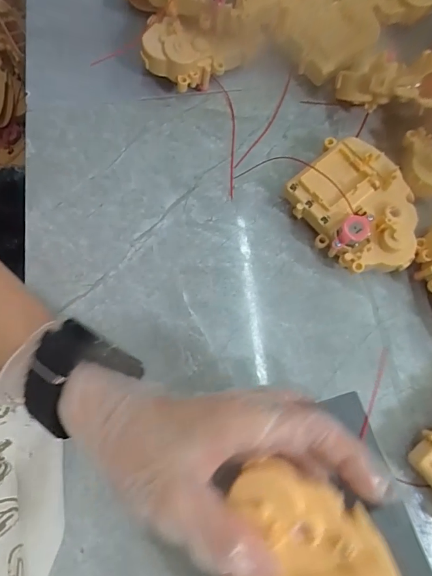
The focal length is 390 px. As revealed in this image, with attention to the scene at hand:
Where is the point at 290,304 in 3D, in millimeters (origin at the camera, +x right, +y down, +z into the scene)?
(56, 12, 295)

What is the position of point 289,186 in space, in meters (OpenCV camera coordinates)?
(0.054, -0.075, 0.290)

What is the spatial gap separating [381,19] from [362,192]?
179mm

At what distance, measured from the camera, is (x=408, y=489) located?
10.40 inches

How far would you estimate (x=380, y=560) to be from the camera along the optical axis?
0.168 m

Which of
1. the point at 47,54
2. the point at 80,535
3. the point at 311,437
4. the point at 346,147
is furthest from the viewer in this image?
the point at 47,54

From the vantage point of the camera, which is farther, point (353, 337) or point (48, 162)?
point (48, 162)

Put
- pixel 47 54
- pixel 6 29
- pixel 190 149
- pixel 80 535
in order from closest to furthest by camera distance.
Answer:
pixel 80 535, pixel 190 149, pixel 47 54, pixel 6 29

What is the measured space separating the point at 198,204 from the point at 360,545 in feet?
0.792

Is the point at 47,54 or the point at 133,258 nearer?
the point at 133,258

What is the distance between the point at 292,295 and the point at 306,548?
165mm

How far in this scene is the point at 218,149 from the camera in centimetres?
32.5

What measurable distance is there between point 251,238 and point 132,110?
149 millimetres

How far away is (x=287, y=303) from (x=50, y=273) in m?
0.180

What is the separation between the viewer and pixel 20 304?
0.244 metres

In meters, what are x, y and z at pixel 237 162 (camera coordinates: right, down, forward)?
(0.018, -0.101, 0.320)

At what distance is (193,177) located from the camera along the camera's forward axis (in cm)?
32.0

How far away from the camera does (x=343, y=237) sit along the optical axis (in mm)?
269

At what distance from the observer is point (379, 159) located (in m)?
0.283

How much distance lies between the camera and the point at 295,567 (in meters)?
0.174

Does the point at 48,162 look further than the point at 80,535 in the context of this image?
Yes

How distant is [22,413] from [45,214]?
0.152 m

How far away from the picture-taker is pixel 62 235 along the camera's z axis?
305 millimetres
